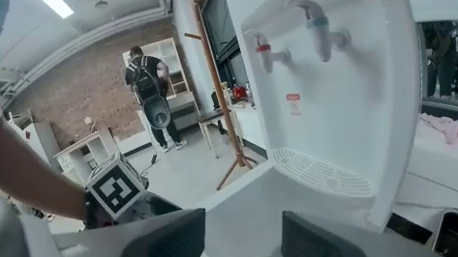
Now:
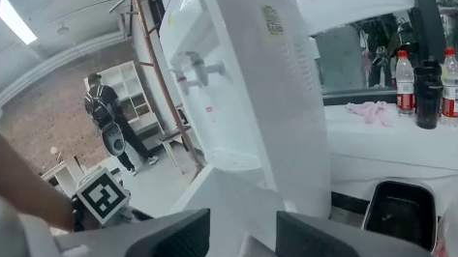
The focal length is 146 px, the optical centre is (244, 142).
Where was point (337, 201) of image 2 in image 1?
[392, 222]
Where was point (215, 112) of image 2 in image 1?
[303, 102]
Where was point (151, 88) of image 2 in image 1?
[190, 67]
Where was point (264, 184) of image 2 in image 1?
[364, 214]
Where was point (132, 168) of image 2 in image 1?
[164, 145]
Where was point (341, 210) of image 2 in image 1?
[393, 232]
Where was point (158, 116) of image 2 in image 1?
[195, 95]
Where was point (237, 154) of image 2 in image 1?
[325, 164]
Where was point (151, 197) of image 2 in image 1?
[182, 178]
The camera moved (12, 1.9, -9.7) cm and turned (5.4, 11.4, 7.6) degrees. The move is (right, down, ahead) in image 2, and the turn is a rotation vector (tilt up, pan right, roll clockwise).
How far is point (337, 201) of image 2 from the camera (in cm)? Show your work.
Match in image 1: (392, 222)
Lens distortion: too large to triangulate
Depth by eye ≈ 56.2 cm
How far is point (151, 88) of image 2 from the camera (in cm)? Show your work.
Match in image 1: (190, 67)
Lens distortion: too large to triangulate
Depth by eye ≈ 245.5 cm
